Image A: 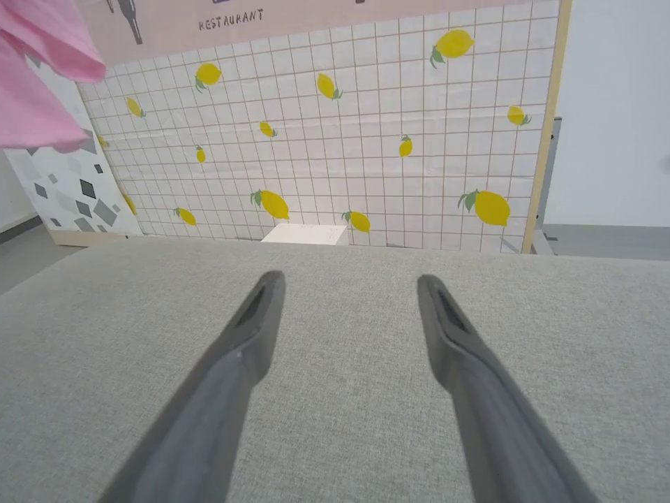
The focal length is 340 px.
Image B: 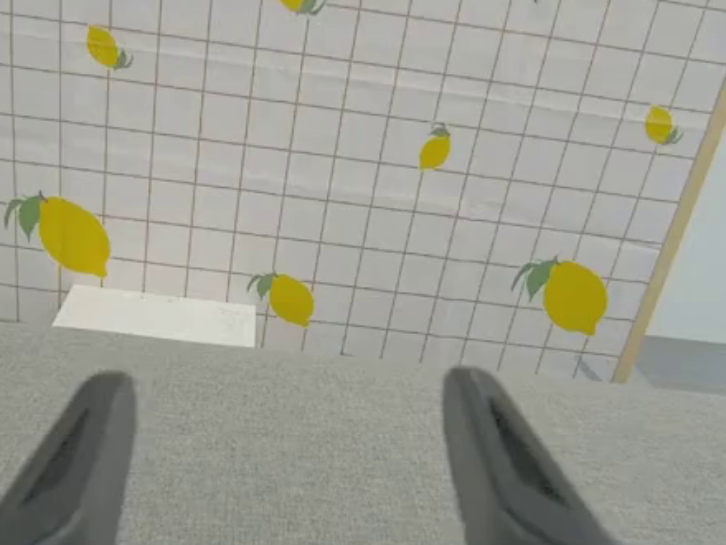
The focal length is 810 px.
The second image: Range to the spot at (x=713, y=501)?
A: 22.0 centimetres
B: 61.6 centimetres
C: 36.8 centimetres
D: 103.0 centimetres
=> C
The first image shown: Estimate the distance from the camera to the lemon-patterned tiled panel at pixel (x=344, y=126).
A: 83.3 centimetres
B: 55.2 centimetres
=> A
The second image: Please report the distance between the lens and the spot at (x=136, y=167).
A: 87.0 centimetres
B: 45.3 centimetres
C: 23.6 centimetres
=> A
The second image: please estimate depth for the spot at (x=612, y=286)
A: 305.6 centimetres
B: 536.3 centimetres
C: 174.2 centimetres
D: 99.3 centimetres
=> D
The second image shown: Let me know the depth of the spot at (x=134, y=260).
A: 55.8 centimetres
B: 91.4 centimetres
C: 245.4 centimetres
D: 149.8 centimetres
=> B
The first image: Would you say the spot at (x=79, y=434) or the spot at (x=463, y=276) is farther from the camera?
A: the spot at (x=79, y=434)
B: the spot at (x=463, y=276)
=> B
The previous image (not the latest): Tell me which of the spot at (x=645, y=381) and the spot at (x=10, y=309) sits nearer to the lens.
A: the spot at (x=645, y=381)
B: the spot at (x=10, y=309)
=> A
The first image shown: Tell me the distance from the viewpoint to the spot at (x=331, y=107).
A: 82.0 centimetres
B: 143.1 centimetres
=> A
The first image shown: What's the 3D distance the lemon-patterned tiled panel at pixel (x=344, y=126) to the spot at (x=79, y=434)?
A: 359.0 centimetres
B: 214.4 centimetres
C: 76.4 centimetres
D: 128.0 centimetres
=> C
